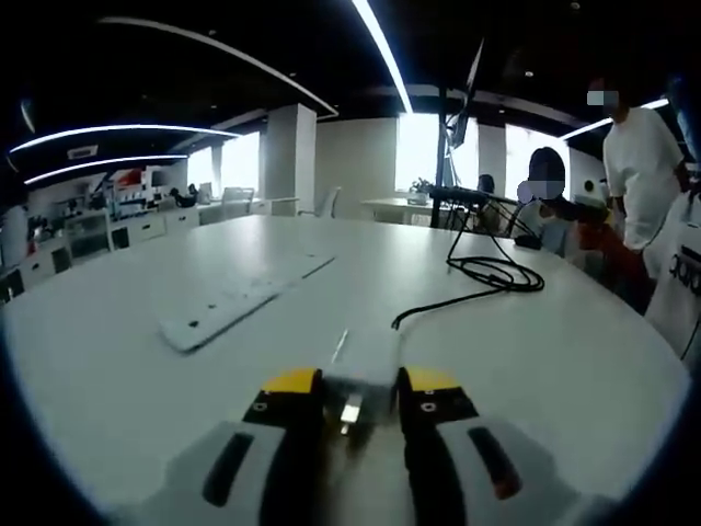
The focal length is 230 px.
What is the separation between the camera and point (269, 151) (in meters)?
3.989

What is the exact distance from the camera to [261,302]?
0.723ft

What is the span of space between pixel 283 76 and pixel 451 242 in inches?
136.30

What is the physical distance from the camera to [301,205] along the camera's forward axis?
13.860ft

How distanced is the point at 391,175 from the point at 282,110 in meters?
2.674

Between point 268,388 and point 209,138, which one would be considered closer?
point 268,388

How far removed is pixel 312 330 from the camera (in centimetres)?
18.4

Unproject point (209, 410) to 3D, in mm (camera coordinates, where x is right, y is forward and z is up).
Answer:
(-83, 92, -85)

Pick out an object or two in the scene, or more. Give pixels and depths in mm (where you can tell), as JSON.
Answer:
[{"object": "black Type-C cable", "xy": [482, 277]}, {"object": "white power strip", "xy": [236, 301], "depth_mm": 218}, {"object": "white charger adapter", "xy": [366, 366], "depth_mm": 99}, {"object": "white worktop", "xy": [131, 373]}]

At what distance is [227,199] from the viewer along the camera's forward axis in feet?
6.805

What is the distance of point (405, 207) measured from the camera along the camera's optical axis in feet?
6.676

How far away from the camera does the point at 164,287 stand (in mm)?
226

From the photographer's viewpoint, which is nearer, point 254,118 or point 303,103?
point 303,103

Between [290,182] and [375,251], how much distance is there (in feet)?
13.161

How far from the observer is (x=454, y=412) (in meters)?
0.066

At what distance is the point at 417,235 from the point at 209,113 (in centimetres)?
519.7

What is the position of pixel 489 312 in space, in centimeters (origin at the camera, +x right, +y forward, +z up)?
(14.4, 21.4, -5.5)

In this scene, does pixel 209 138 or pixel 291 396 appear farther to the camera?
pixel 209 138
